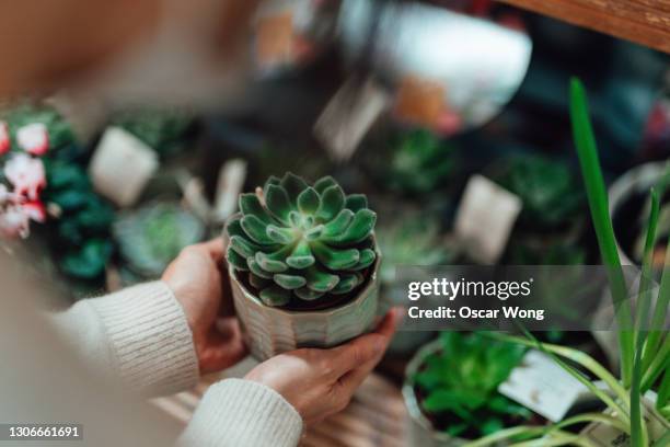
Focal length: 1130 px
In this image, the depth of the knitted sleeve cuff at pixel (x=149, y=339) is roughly 0.707 m.
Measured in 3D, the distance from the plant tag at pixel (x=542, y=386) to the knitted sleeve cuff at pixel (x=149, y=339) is 0.293 m.
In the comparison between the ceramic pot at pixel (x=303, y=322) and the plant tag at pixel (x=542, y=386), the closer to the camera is the ceramic pot.
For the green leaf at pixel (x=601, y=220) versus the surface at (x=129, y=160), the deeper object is the surface at (x=129, y=160).
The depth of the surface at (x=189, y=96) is 1.015 m.
